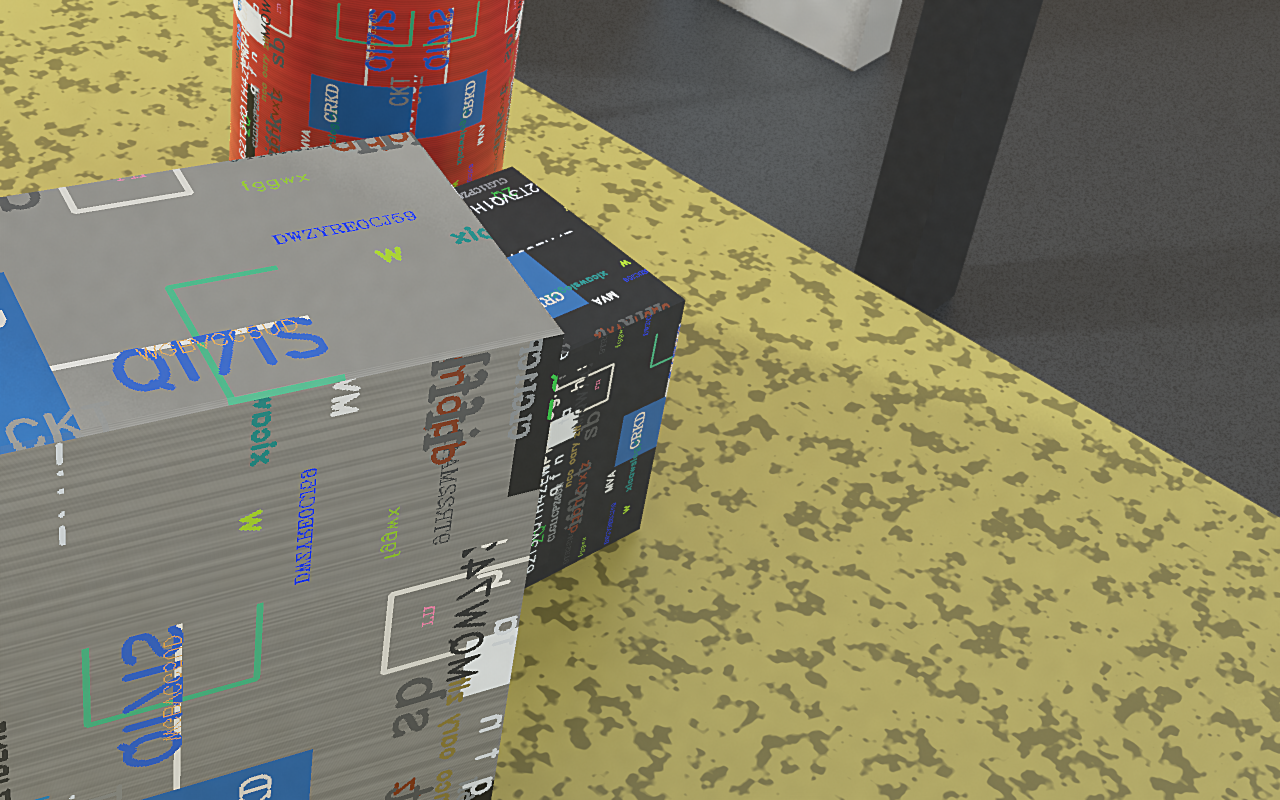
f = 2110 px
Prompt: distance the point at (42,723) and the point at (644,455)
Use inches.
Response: 9 in.

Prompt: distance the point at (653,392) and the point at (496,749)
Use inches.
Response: 6 in.

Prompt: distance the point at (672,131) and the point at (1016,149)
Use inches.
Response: 17 in.

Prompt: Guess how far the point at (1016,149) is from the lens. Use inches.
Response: 100 in.

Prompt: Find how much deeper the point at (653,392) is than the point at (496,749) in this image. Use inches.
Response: 5 in.

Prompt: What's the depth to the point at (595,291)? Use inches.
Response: 20 in.

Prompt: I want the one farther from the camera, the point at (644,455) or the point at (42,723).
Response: The point at (644,455).

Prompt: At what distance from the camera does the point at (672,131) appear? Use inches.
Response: 97 in.

